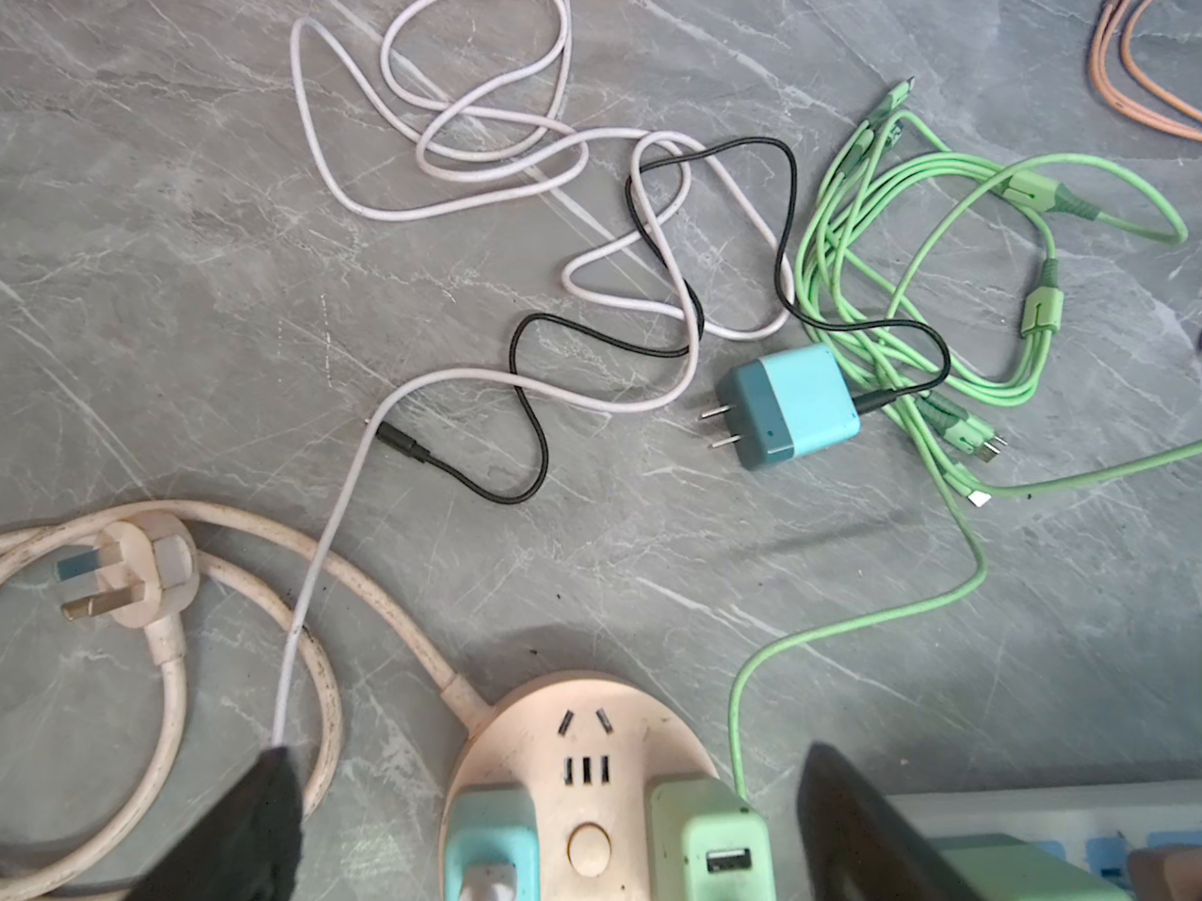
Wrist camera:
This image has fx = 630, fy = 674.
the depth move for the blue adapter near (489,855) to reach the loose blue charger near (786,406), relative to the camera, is farther
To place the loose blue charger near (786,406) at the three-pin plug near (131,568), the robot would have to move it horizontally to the left in the image.
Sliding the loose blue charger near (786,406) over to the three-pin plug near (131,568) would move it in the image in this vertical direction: down.
